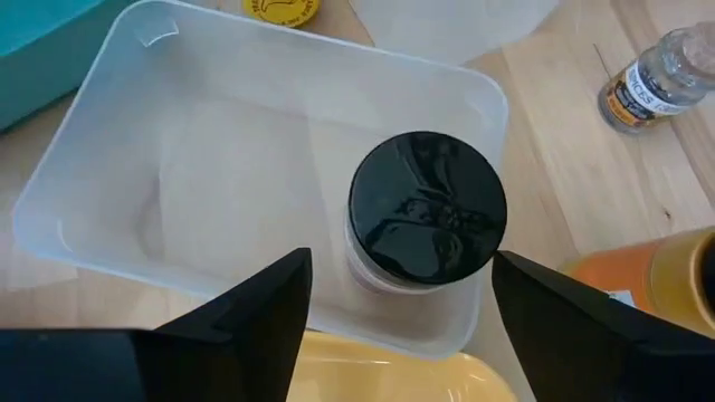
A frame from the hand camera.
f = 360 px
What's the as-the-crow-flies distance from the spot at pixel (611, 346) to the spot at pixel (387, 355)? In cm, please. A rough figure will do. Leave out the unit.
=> 14
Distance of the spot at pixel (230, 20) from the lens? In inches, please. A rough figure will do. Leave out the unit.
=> 7
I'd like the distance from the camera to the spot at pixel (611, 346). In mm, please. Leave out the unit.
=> 61
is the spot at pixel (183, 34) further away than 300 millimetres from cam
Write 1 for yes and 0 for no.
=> 0
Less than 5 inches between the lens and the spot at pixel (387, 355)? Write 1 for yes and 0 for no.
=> 0
